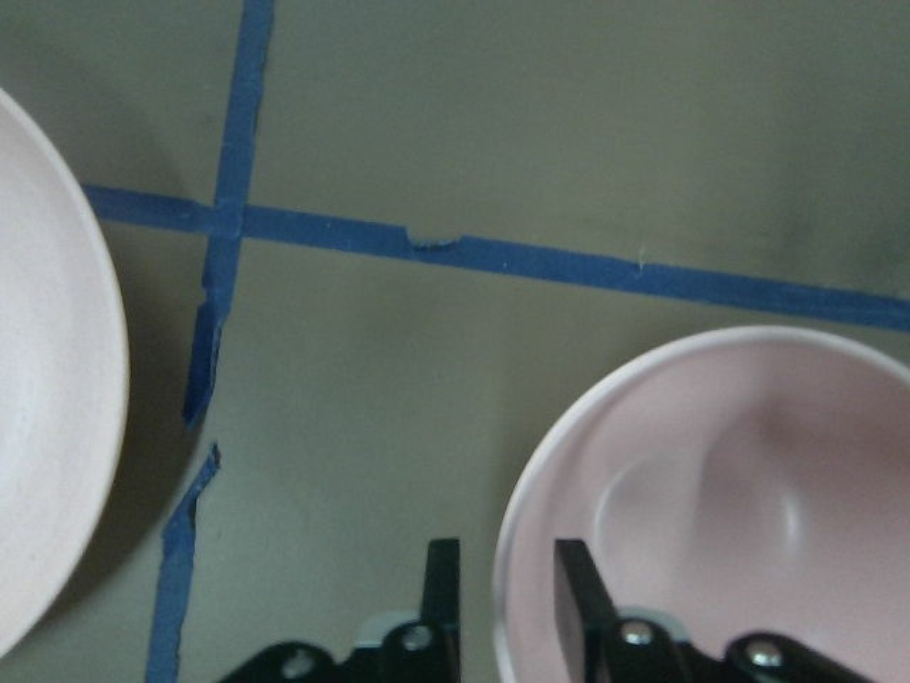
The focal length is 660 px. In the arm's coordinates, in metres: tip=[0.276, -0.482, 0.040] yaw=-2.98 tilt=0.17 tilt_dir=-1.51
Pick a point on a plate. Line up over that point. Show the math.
Plate: at (64, 373)
Where the gripper would land: (507, 581)
Gap right in the picture ≈ -0.125 m
Gap up in the picture ≈ 0.054 m
Picture right, in the arm's axes = (cos(yaw), sin(yaw)) = (cos(-2.98), sin(-2.98)) = (-0.987, -0.161)
Picture up, in the arm's axes = (-sin(yaw), cos(yaw)) = (0.161, -0.987)
Move = gap right × picture right + gap up × picture up = -0.125 × (-0.987, -0.161) + 0.054 × (0.161, -0.987) = (0.132, -0.033) m
Goal = tip + move = (0.276, -0.482) + (0.132, -0.033) = (0.408, -0.515) m
Length of the move = √(0.132² + (-0.033)²) = 0.136 m
Lined up to begin with (within 0.02 m)? 0.136 ≥ 0.02, so no
